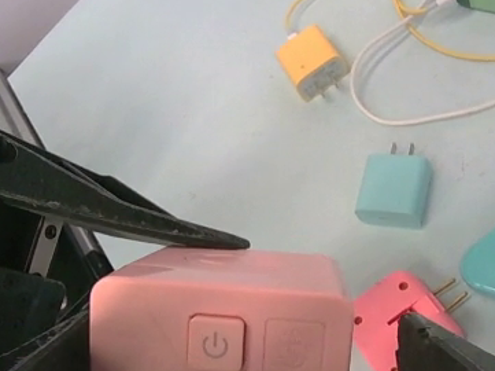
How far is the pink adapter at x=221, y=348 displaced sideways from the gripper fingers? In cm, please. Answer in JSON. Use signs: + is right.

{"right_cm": -0.6}

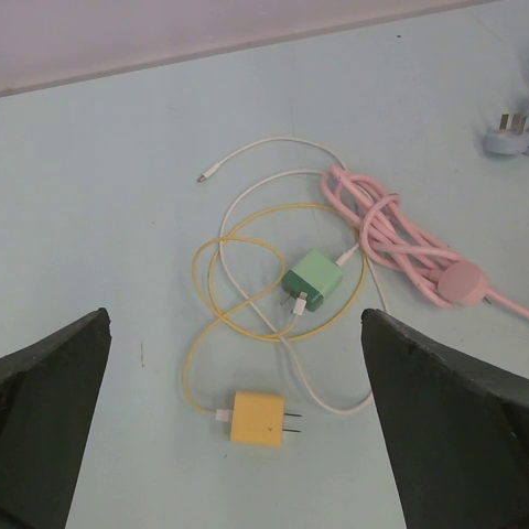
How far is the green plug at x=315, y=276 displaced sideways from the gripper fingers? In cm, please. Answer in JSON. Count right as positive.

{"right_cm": 7.2}

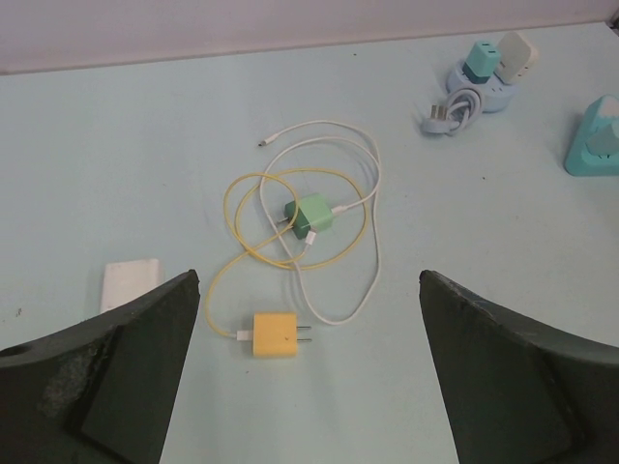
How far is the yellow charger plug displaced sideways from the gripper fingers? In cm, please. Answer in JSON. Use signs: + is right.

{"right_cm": -3.3}

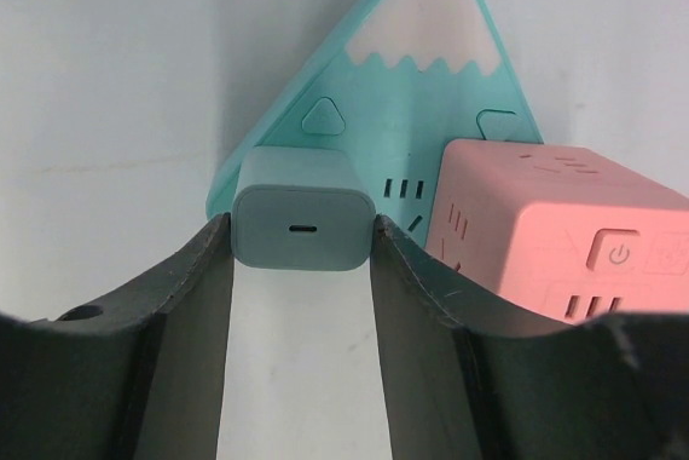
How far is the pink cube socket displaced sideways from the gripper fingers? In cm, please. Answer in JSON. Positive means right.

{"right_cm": 7.4}

